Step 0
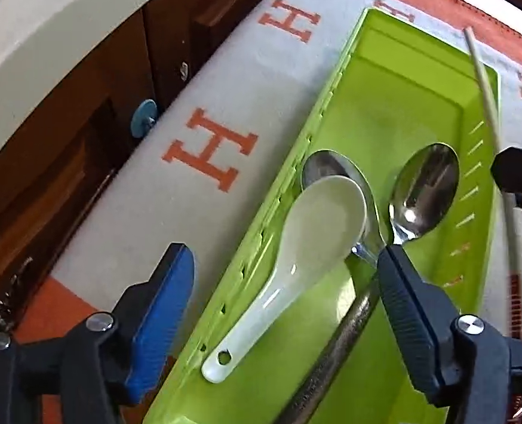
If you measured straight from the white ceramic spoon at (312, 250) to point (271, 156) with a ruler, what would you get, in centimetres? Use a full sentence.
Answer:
Measured point to point, the white ceramic spoon at (312, 250) and point (271, 156) are 7.1 cm apart.
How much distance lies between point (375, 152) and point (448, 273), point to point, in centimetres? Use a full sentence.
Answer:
Point (448, 273) lies at a distance from point (375, 152) of about 9.5 cm.
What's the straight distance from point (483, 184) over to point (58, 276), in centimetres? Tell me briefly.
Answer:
Going straight from point (483, 184) to point (58, 276) covers 25.5 cm.
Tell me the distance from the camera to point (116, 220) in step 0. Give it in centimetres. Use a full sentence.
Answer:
The range from the camera to point (116, 220) in step 0 is 20.2 cm.
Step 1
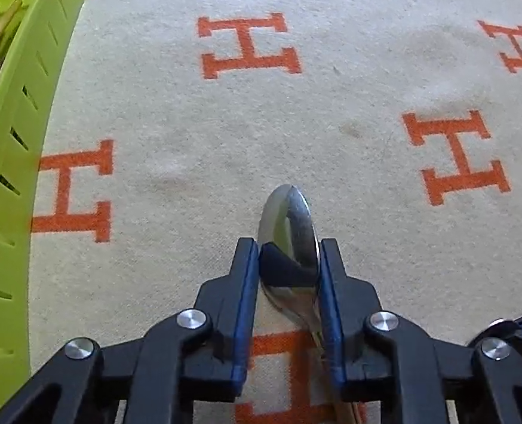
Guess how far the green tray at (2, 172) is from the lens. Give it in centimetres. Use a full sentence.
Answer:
From where the picture was taken, the green tray at (2, 172) is about 11.1 cm away.
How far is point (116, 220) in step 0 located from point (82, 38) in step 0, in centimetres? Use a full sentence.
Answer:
The real-world distance between point (116, 220) in step 0 and point (82, 38) in step 0 is approximately 10.3 cm.
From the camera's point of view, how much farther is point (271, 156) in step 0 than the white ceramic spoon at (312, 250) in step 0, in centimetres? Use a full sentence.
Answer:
The distance from the camera to point (271, 156) in step 0 minus the distance to the white ceramic spoon at (312, 250) in step 0 comes out to 4.0 cm.
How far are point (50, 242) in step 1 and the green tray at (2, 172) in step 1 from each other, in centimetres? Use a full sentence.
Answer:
Point (50, 242) in step 1 and the green tray at (2, 172) in step 1 sit about 3.6 cm from each other.
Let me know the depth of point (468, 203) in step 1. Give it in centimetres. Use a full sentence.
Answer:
Point (468, 203) in step 1 appears at a camera distance of 14.2 cm.
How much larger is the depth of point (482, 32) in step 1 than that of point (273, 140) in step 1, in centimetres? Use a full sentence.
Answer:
Point (482, 32) in step 1 is more remote from the camera than point (273, 140) in step 1 by 3.0 cm.
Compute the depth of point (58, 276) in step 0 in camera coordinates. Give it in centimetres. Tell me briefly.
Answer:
Point (58, 276) in step 0 is at a depth of 18.4 cm.
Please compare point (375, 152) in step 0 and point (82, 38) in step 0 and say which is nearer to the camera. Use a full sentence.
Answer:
Of point (375, 152) in step 0 and point (82, 38) in step 0, the shallower in depth is point (82, 38) in step 0.
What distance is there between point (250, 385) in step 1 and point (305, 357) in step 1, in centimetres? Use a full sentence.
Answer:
In the real scene, point (250, 385) in step 1 and point (305, 357) in step 1 are separated by 2.2 cm, point to point.
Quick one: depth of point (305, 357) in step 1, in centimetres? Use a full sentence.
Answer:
Point (305, 357) in step 1 appears at a camera distance of 12.3 cm.
